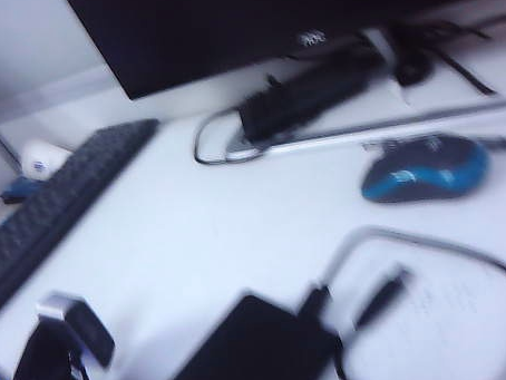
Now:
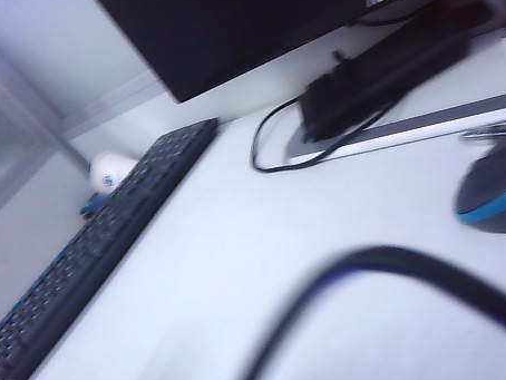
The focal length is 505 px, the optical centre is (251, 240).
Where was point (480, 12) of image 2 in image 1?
[376, 61]
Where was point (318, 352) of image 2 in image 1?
[265, 283]
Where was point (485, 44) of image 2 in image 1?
[377, 83]
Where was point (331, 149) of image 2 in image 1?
[264, 149]
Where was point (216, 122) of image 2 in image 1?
[155, 122]
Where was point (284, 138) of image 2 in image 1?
[223, 138]
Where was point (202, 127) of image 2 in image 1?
[142, 125]
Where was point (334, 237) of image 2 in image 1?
[272, 211]
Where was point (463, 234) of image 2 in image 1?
[366, 207]
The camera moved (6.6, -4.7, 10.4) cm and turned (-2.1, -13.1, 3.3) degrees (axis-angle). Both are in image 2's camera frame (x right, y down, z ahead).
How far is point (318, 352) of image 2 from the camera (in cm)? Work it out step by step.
In image 1: (265, 283)
Lens distortion: small
Corrected for the turn = (265, 283) rotated by (2.1, 13.1, -3.3) degrees = (385, 261)
Disparity in y = 261 - 352 = -91 px
Pixels from centre = 261 - 240 = 21 px
Depth = (focal length * move down - pixels from centre * move ahead) / disparity = (505 * (-4.7) - 21 * 10.4) / (-91) = (-2373.5 - 218.4) / (-91) = -2591.9 / (-91) = 28.5 cm
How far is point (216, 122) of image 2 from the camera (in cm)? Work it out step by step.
In image 1: (155, 122)
Lens distortion: small
Corrected for the turn = (155, 122) rotated by (2.1, 13.1, -3.3) degrees = (264, 107)
Disparity in x = 264 - 216 = 48 px
Pixels from centre = 264 - 251 = 13 px
Depth = (focal length * move right - pixels from centre * move ahead) / disparity = (505 * 6.6 - 13 * 10.4) / 48 = (3333 - 135.2) / 48 = 3197.8 / 48 = 66.6 cm
